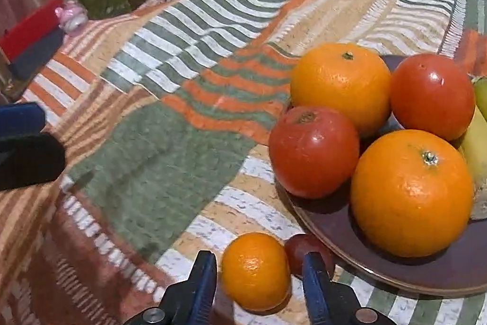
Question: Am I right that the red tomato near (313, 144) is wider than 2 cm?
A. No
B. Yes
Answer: B

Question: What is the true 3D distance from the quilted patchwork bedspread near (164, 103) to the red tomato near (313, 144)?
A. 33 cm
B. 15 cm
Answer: B

